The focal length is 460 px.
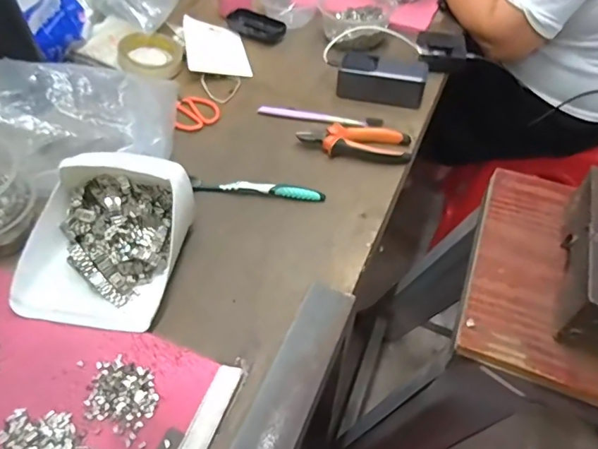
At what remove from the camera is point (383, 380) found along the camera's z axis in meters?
1.119

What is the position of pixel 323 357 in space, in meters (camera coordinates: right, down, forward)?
(0.023, 0.126, 0.434)

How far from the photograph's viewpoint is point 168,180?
47.0 cm

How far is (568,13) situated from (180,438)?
85.9cm

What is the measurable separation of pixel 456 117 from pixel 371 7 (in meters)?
0.336

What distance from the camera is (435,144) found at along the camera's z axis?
1.148 m

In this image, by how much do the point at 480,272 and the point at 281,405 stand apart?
0.292 metres

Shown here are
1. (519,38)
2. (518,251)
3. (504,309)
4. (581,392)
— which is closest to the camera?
(581,392)

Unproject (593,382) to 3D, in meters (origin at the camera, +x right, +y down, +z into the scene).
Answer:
(0.295, 0.158, 0.458)

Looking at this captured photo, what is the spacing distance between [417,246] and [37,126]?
118.8 cm

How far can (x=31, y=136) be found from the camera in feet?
1.765

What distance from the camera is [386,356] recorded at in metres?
1.171

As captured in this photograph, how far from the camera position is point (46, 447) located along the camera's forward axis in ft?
1.218

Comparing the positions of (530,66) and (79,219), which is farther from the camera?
(530,66)

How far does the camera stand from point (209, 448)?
0.382m

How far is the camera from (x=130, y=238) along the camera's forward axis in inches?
19.05

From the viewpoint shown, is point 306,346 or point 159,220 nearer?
point 306,346

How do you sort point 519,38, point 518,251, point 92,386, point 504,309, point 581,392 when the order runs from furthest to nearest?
point 519,38 > point 518,251 > point 504,309 > point 581,392 > point 92,386

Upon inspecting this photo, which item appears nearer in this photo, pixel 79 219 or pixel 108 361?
pixel 108 361

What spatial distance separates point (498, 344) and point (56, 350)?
17.45 inches

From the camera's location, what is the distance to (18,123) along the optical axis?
1.752ft

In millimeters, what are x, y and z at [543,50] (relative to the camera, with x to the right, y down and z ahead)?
(456, -324, 853)

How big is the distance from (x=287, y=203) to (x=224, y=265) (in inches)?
4.44
